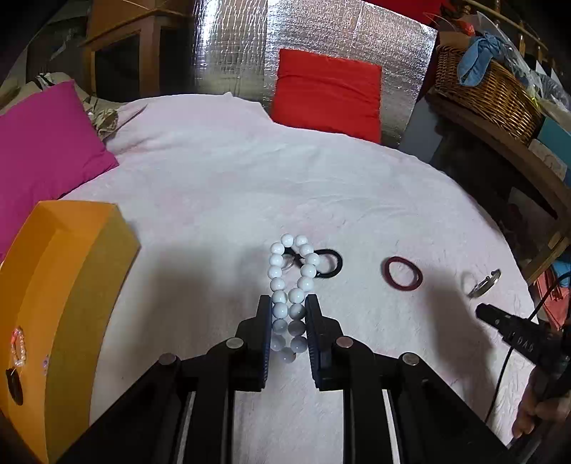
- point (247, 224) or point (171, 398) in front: point (171, 398)
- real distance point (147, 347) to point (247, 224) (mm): 175
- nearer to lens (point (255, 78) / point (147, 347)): point (147, 347)
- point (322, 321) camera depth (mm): 96
